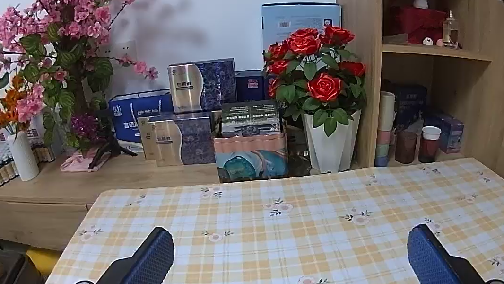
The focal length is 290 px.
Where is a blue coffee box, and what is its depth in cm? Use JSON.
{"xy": [199, 86], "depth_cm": 87.8}
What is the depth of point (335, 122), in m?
0.70
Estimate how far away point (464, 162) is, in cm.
83.2
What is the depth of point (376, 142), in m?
0.84
